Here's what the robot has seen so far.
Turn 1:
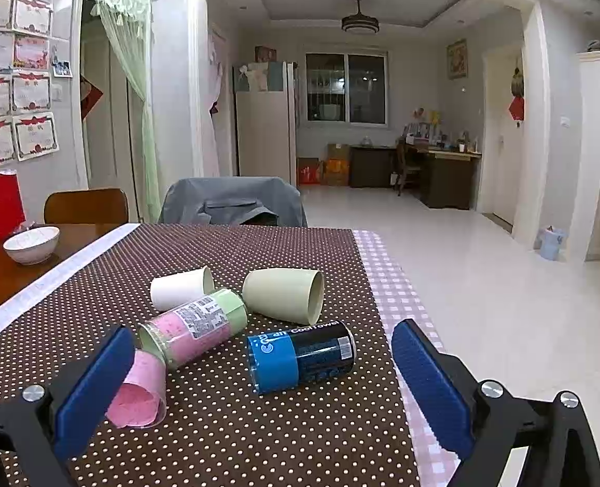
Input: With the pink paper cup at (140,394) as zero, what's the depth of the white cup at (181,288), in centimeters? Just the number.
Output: 17.2
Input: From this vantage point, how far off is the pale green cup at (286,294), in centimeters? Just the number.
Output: 41.7
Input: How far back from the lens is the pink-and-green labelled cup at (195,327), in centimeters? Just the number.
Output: 33.9
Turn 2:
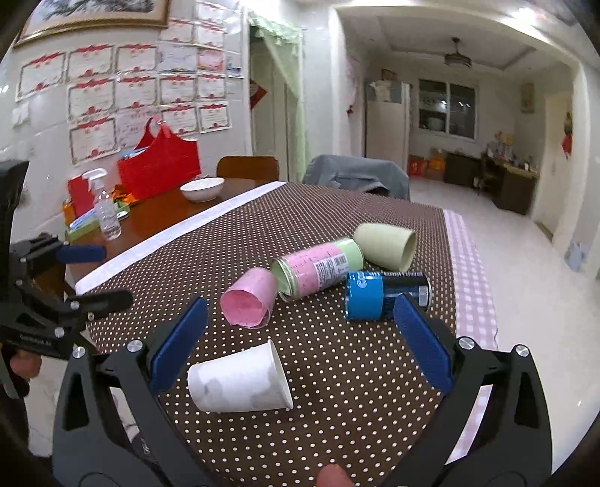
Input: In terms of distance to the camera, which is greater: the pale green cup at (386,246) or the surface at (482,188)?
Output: surface at (482,188)
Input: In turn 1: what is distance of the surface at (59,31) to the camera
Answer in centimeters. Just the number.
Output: 101.0
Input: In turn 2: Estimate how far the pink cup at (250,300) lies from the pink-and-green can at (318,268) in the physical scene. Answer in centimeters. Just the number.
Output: 10.1
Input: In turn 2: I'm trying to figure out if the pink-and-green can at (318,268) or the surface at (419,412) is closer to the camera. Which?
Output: surface at (419,412)
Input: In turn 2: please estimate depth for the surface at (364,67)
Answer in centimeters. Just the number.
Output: 299.3
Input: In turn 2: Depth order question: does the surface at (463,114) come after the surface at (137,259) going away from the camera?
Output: yes
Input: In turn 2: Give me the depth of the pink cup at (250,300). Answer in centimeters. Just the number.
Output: 27.6
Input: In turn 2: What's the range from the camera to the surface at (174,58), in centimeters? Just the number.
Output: 90.4
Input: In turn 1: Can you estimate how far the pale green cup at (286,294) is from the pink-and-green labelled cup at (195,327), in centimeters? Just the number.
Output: 12.9
